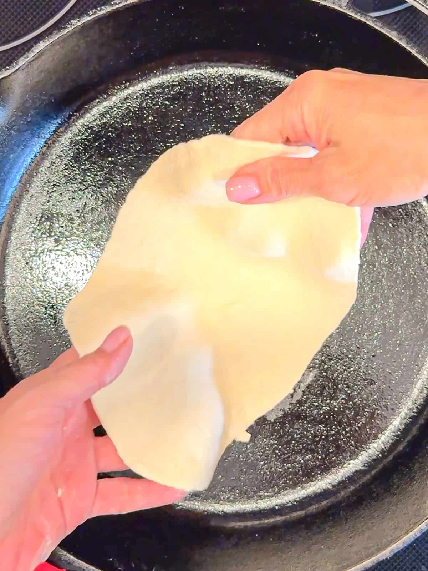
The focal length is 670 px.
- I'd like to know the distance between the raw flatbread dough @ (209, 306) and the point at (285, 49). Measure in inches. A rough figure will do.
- 7 inches
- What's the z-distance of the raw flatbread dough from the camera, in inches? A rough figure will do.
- 14 inches
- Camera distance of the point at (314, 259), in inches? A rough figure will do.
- 14 inches
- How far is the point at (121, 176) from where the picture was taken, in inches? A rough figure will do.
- 16 inches
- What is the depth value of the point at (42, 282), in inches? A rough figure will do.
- 15 inches
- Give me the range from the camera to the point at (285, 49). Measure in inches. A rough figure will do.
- 16 inches
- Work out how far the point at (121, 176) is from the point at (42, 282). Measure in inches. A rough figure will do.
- 3 inches
